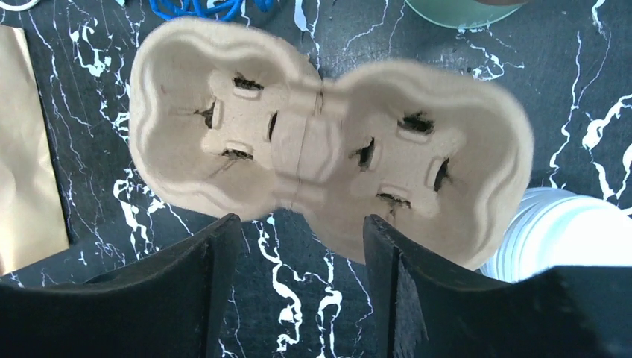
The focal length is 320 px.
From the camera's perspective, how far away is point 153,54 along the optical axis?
17.7 centimetres

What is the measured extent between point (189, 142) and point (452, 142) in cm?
16.7

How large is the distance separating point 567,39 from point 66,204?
446mm

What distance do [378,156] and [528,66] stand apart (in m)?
0.125

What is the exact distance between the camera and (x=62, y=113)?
292 millimetres

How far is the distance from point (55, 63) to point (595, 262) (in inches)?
17.17

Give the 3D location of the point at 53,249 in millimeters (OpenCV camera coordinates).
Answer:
(-260, 66, 315)

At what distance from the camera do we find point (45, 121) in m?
0.298

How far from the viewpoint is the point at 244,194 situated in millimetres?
194

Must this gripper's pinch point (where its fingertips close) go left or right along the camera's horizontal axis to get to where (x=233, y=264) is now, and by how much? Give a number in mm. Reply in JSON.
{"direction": "left", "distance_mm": 29}

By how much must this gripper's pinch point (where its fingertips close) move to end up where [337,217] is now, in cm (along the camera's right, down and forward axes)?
(2.0, 0.3, 4.3)

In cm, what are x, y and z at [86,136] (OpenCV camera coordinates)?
(-21.2, -4.2, 29.4)

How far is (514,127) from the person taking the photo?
155 mm

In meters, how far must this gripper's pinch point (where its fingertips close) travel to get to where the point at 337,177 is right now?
0.046

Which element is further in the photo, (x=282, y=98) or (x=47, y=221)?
(x=47, y=221)

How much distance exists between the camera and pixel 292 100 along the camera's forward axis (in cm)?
17.4

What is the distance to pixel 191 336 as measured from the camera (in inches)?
3.63

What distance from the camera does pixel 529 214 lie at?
21.2 cm

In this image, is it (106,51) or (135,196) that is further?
(135,196)

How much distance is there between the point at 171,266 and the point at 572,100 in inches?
10.53

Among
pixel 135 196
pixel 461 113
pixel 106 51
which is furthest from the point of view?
pixel 135 196

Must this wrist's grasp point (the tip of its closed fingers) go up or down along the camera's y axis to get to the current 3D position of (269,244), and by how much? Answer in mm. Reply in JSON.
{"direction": "down", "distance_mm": 38}

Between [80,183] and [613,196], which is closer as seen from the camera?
[613,196]

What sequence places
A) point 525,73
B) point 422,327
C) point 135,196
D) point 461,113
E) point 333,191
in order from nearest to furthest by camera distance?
point 422,327
point 461,113
point 333,191
point 525,73
point 135,196

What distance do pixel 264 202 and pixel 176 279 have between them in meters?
0.107

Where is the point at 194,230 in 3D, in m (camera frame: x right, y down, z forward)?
(-0.115, 0.045, 0.302)

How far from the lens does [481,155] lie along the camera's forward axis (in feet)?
0.548
